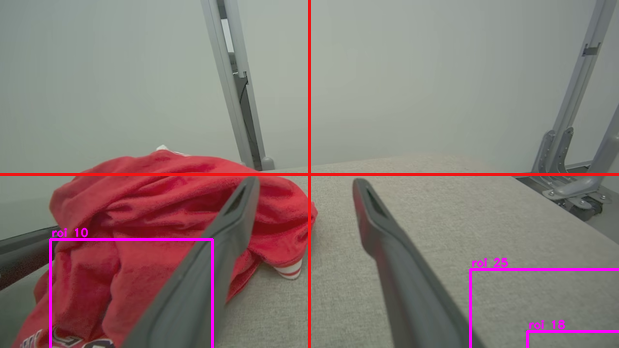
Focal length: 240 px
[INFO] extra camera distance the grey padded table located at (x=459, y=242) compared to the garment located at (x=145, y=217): 0.08 meters
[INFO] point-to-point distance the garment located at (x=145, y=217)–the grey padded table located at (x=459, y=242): 0.27 meters
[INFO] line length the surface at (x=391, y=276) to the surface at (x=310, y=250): 0.17 meters
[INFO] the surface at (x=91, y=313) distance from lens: 0.14 meters
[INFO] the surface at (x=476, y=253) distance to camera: 0.21 meters
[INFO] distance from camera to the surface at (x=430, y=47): 0.61 meters
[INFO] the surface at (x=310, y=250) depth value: 0.23 meters
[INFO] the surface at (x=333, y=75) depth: 0.64 meters
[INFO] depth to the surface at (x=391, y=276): 0.07 meters
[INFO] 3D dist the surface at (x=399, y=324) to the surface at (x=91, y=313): 0.18 meters
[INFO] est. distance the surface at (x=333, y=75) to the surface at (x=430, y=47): 0.26 meters
